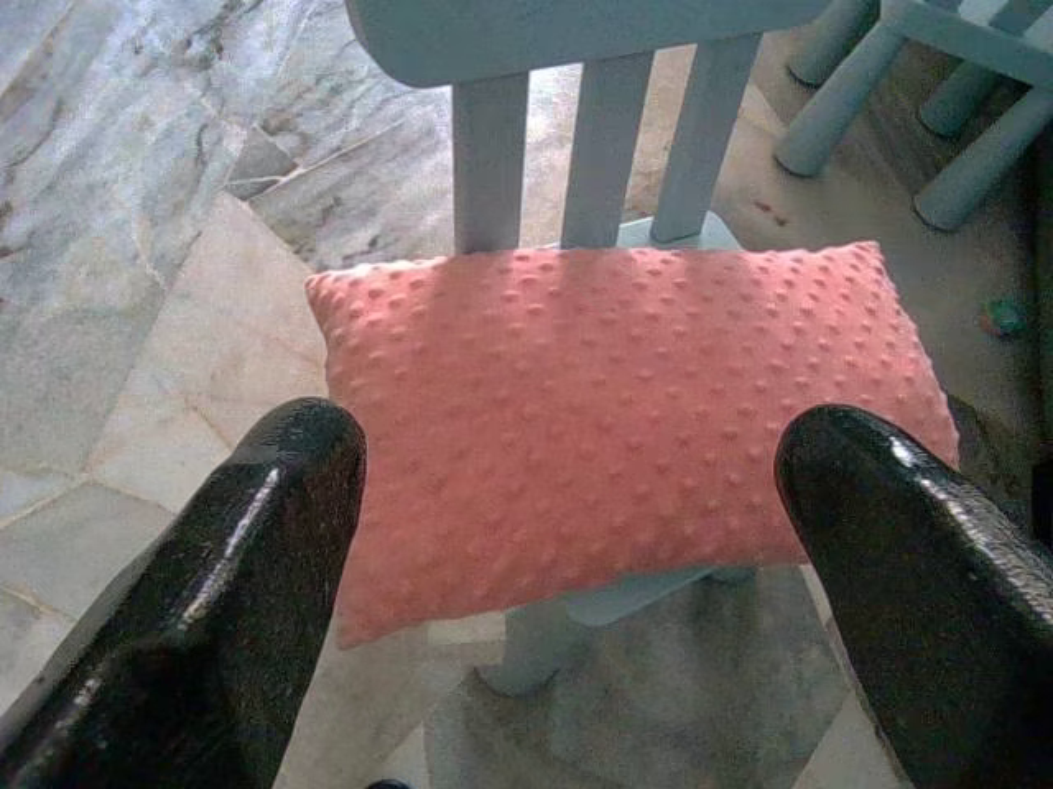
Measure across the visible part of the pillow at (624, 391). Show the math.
Physical size ≈ 21.0 cm
Opposite edges: (599, 252), (657, 569)
Size in pixels = √((657 − 599)² + (569 − 252)²) = 322 px
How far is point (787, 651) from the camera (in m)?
0.74
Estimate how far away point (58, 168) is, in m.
0.84
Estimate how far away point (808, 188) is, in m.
1.06
